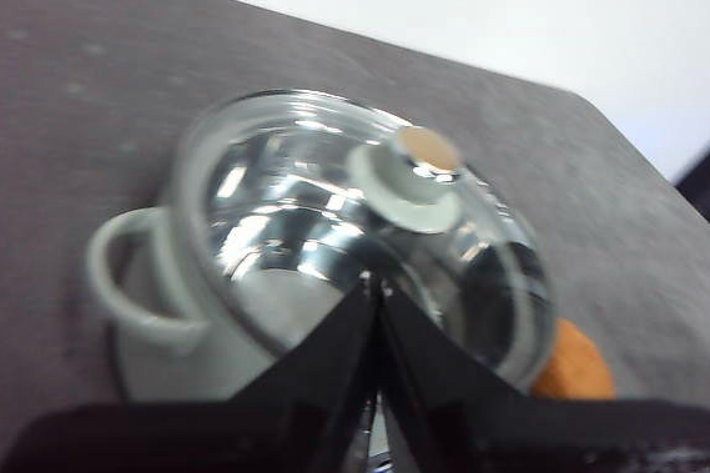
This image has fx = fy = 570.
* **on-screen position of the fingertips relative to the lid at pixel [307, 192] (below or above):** Below
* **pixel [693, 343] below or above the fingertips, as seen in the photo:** Below
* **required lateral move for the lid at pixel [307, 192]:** Left
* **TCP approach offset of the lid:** 10 inches
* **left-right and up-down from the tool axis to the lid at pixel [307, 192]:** Left by 2 inches / down by 3 inches
